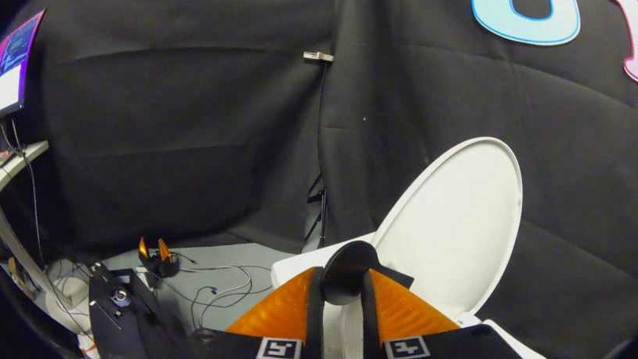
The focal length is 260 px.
Report the point-to-point distance between the black cloth wall at x=173, y=114 and the spot at x=175, y=241. [millimeters]

about 673 mm

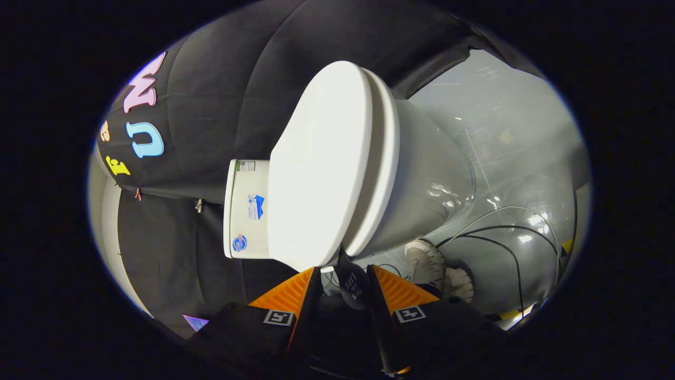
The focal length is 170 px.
Report the point-to-point distance between the spot at x=196, y=216 and the spot at x=230, y=252. [millimeters]

about 1032 mm

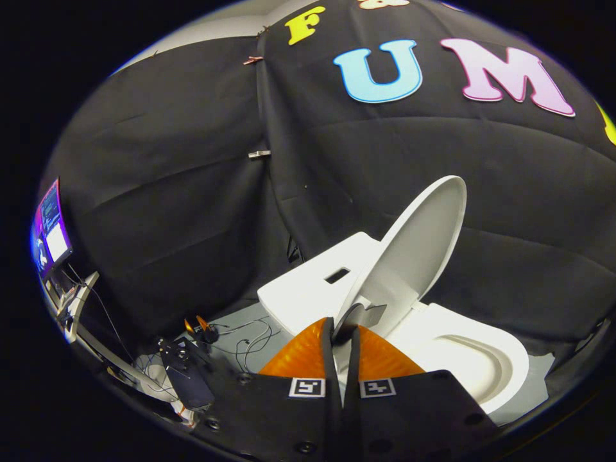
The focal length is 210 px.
Report the point-to-point distance between the spot at x=376, y=85 and the spot at x=495, y=116. [millimeters]

about 427 mm

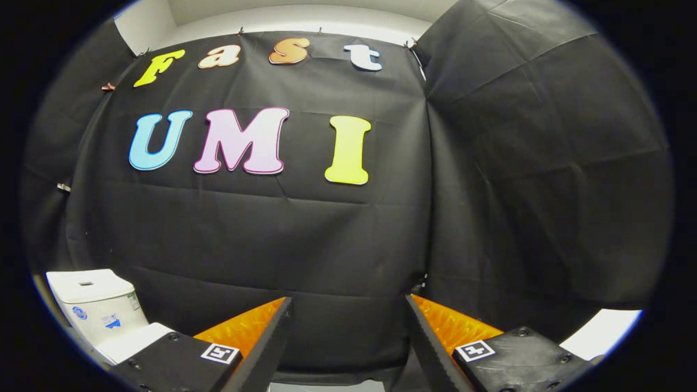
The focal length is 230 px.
Report the point-to-point distance between the spot at x=274, y=284 and the black cloth wall at x=317, y=257. [millimeters]

about 195 mm

